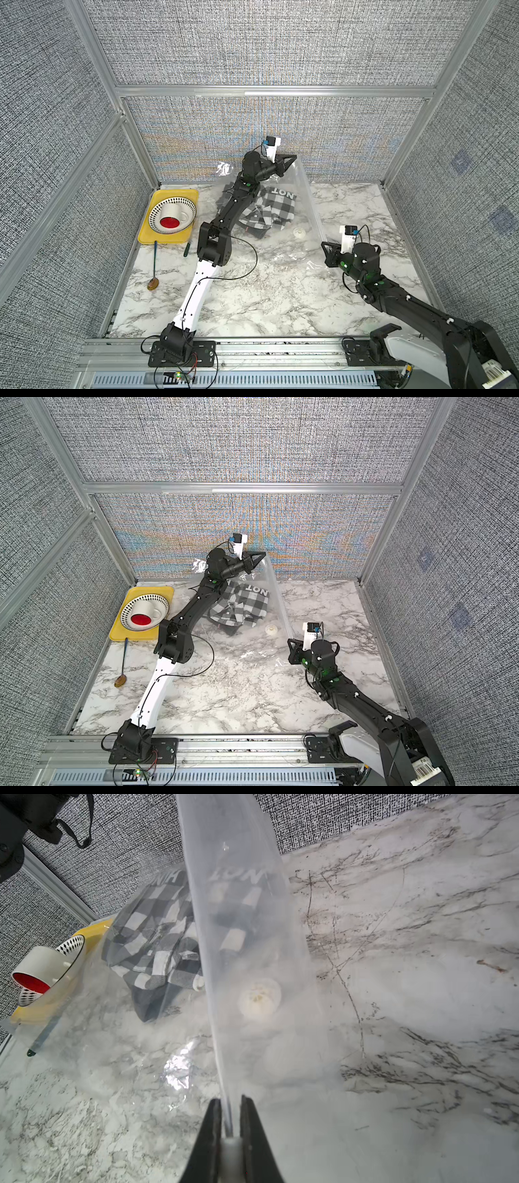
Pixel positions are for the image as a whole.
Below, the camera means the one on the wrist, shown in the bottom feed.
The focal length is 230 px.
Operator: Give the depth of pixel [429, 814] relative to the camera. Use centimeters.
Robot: 34.1 centimetres.
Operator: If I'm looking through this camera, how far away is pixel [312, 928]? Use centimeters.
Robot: 31.0 centimetres.
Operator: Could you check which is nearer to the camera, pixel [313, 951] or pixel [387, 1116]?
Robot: Pixel [387, 1116].
